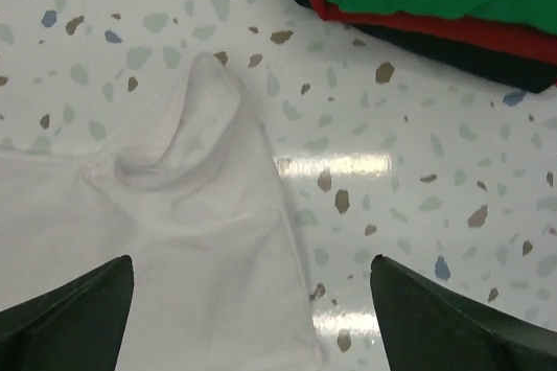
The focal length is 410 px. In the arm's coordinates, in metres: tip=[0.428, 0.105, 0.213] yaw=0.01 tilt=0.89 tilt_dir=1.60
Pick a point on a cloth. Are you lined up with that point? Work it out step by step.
Cloth: at (180, 195)
Where the gripper would land, going straight down: (258, 241)
Gap right in the picture ≈ -0.067 m
Gap up in the picture ≈ 0.038 m
Picture right, in the arm's axes = (cos(yaw), sin(yaw)) = (cos(0.01), sin(0.01)) = (1.000, 0.010)
Picture up, in the arm's axes = (-sin(yaw), cos(yaw)) = (-0.010, 1.000)
Move = gap right × picture right + gap up × picture up = -0.067 × (1.000, 0.010) + 0.038 × (-0.010, 1.000) = (-0.067, 0.037) m
Target = tip + move = (0.428, 0.105) + (-0.067, 0.037) = (0.361, 0.142) m
Length of the move = √((-0.067)² + 0.037²) = 0.077 m
Lined up (within 0.02 m)? 0.077 ≥ 0.02, so no
